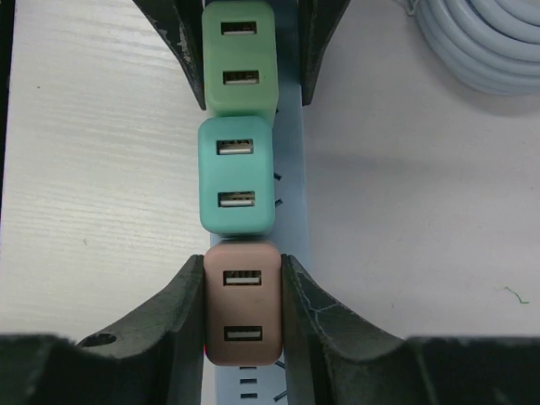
Determine whether the teal plug at (234, 137) is narrower than 5.4 cm. True or false?
=> True.
What is the distance between the pink-brown USB plug at (240, 262) and the teal plug at (234, 137), measured point to point? (in cm)
=> 4.2
Guess the length of the teal plug at (234, 137). (in cm)
=> 4.0
How far back from the lens is the teal plug at (234, 137)? (in cm)
=> 13.6
